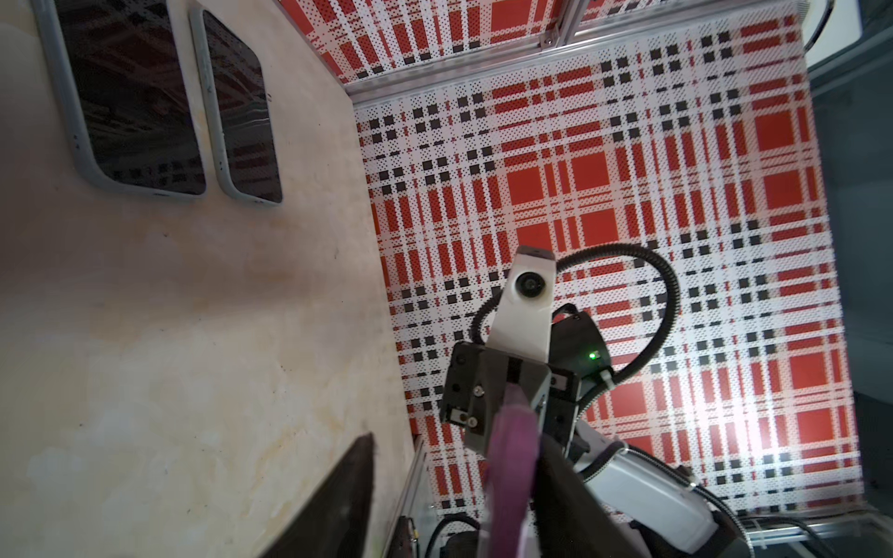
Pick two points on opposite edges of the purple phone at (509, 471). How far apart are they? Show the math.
True size: about 1.1 cm
Endpoints: (487, 468), (535, 476)
Size in the image = sqrt((535 - 487)^2 + (476 - 468)^2) = 49 px
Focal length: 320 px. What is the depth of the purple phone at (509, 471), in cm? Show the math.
Distance = focal length * true size / size in the image = 320 * 1.1 / 49 = 7.2 cm
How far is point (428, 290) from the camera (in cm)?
71.3
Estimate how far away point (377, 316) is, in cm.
58.1
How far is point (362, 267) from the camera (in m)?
0.543
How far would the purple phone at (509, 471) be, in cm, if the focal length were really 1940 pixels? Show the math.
Distance = focal length * true size / size in the image = 1940 * 1.1 / 49 = 43.6 cm
